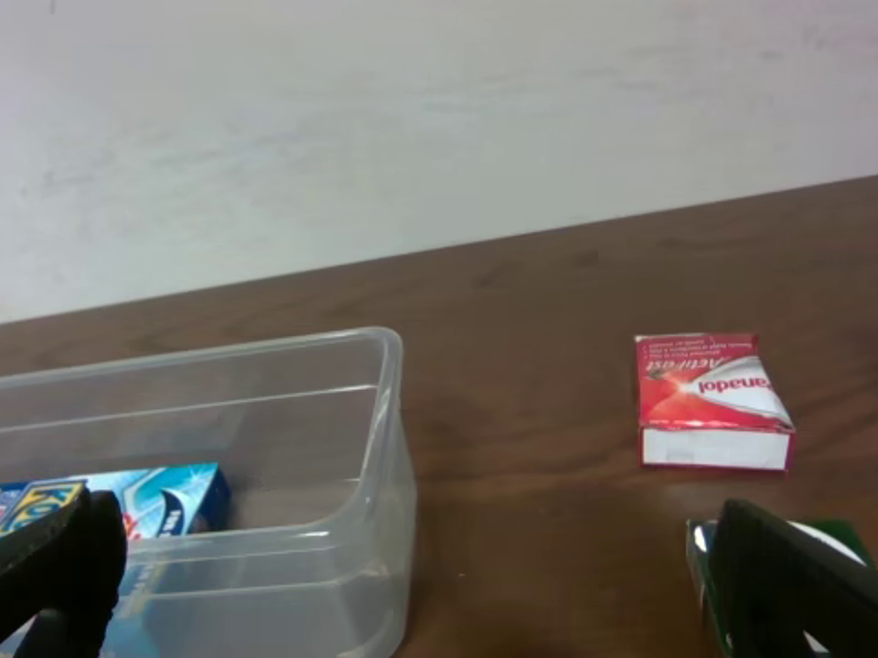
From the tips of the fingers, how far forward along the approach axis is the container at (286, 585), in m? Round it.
approximately 0.08 m
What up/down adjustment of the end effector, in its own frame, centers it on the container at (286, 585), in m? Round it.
down 0.10 m
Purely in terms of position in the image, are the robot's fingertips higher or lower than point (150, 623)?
higher
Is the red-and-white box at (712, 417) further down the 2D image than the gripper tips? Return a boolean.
false
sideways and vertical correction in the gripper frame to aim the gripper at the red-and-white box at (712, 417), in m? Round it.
right 0.15 m, down 0.09 m
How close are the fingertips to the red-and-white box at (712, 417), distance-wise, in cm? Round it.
approximately 25 cm
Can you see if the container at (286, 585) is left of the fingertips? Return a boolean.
true
